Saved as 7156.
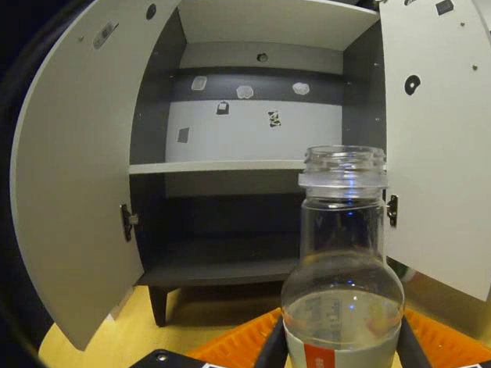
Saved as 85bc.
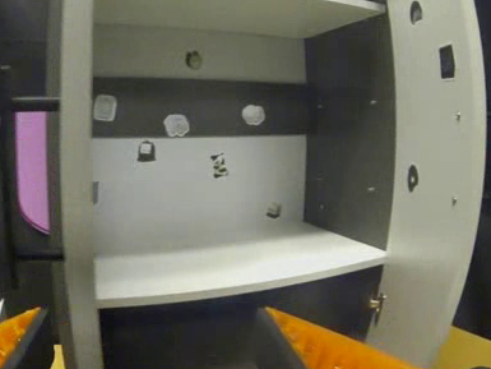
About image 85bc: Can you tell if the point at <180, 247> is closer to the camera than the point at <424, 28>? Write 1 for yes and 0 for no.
0
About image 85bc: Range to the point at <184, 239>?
712 mm.
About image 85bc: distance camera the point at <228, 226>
769 mm.
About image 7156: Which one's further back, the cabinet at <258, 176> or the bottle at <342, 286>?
The cabinet.
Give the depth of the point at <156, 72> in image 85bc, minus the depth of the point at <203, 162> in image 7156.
297 mm.
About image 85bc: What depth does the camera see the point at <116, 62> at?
642 mm.
